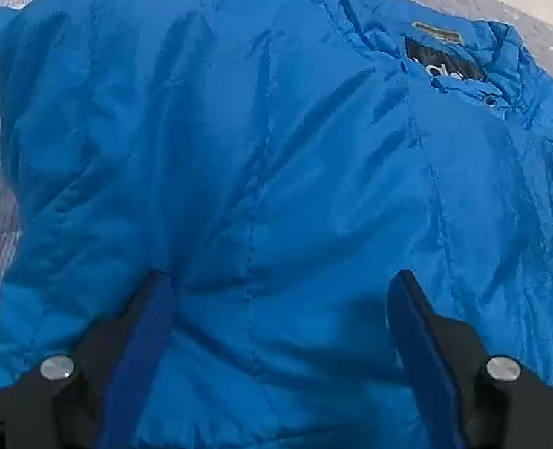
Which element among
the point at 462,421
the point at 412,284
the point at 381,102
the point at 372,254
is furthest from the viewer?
the point at 381,102

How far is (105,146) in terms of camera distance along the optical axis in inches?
4.59

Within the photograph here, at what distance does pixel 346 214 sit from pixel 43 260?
0.283 ft

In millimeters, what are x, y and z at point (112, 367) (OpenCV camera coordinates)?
(-30, 27, 79)

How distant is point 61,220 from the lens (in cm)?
11.3

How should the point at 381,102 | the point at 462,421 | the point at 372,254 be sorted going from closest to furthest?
the point at 462,421 → the point at 372,254 → the point at 381,102

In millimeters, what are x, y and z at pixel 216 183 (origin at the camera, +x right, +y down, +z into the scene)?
(-17, -11, 125)

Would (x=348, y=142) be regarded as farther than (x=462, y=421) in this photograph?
Yes

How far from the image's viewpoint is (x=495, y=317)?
0.133 metres

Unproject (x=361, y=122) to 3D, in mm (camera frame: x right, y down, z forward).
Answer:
(30, -35, 154)

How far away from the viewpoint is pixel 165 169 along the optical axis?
123mm

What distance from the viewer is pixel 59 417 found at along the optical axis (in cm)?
6.7

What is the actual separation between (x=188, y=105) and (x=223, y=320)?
63 mm

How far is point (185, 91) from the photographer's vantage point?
13.2 centimetres

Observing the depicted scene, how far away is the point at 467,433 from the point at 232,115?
106 mm

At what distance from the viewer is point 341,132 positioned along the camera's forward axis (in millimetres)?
149

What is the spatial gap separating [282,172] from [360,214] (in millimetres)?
26

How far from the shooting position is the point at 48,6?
0.123 m

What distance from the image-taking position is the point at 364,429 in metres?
0.111

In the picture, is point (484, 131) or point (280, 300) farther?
point (484, 131)

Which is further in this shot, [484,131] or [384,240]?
[484,131]

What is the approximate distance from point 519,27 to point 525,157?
12.75 inches

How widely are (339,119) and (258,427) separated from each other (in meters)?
0.101
